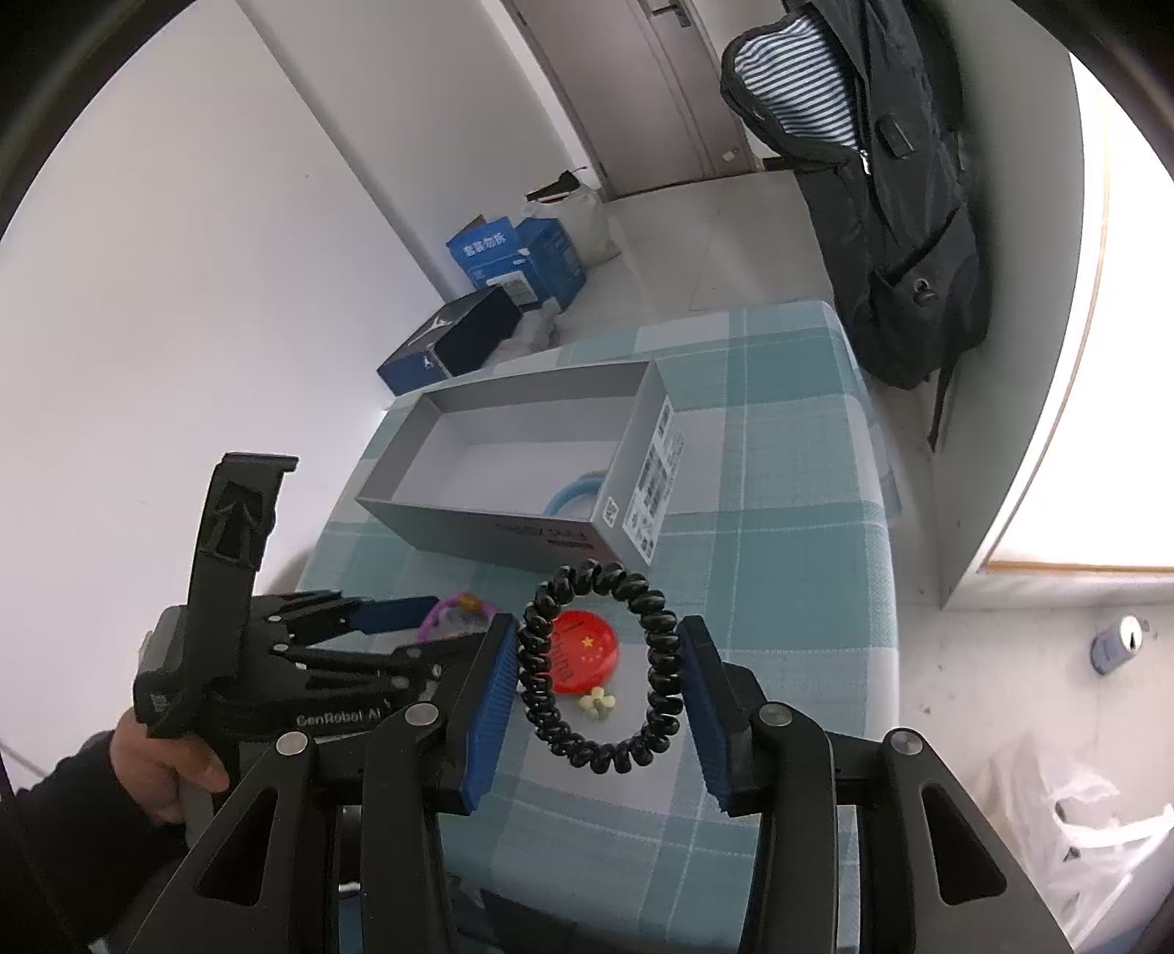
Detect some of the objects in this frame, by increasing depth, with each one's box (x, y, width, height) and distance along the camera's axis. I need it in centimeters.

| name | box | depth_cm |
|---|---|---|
| red round badge | [550, 610, 69, 85] | 20.1 |
| gray cardboard box | [357, 361, 326, 211] | 32.4 |
| blue cardboard box | [378, 287, 143, 108] | 101.5 |
| white plastic bag | [484, 297, 77, 70] | 113.5 |
| blue cardboard box | [447, 217, 139, 93] | 122.8 |
| white plastic bag | [523, 184, 97, 84] | 132.1 |

